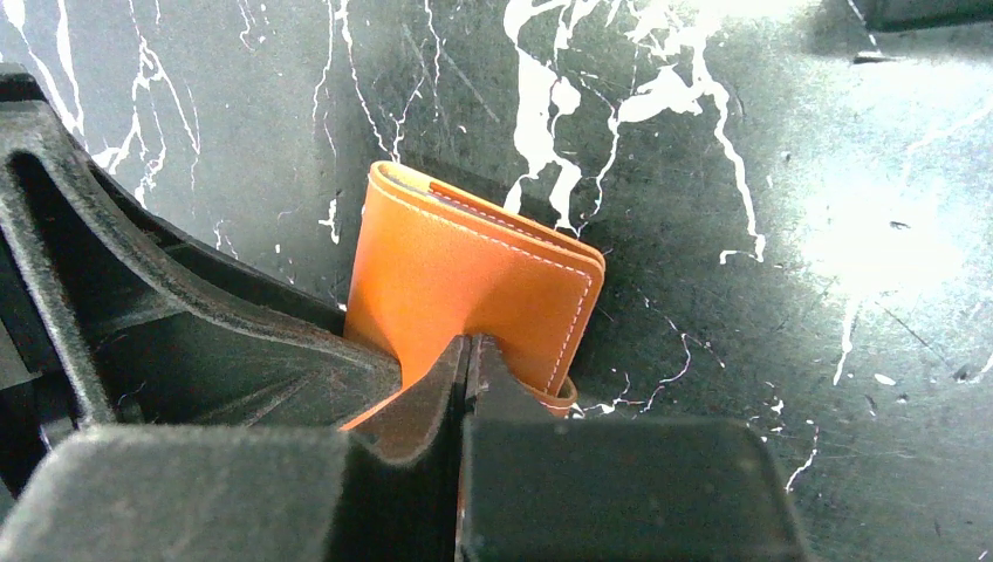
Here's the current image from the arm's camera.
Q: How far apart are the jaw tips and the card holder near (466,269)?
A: Distance is 0.9 in.
